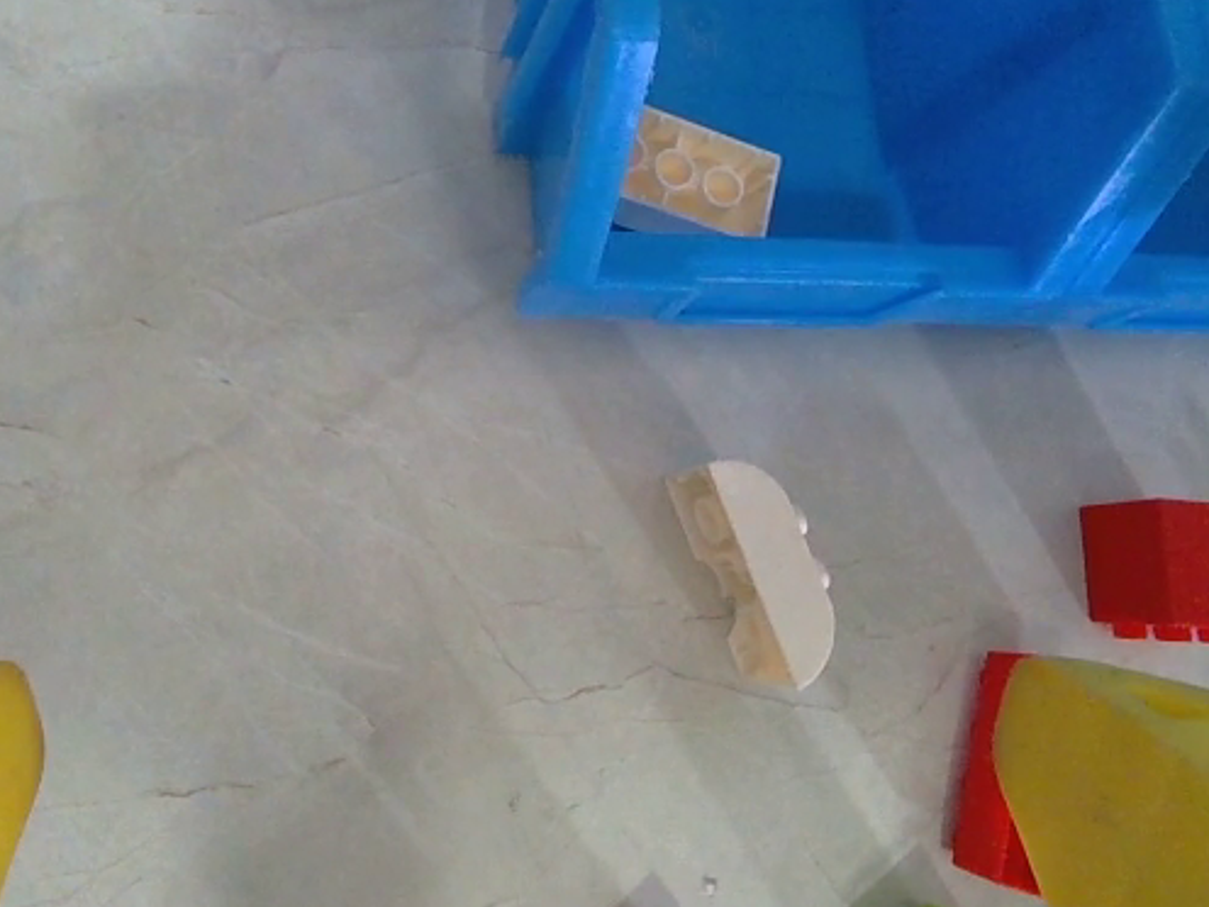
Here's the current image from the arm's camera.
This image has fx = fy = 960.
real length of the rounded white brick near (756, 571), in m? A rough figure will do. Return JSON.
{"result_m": 0.06}
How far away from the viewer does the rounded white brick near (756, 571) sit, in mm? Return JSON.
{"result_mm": 256}
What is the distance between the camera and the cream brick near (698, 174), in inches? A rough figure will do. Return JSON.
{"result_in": 11}
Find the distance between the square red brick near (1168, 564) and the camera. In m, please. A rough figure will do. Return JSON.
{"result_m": 0.29}
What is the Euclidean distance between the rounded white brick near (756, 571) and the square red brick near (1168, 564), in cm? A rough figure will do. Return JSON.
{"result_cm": 14}
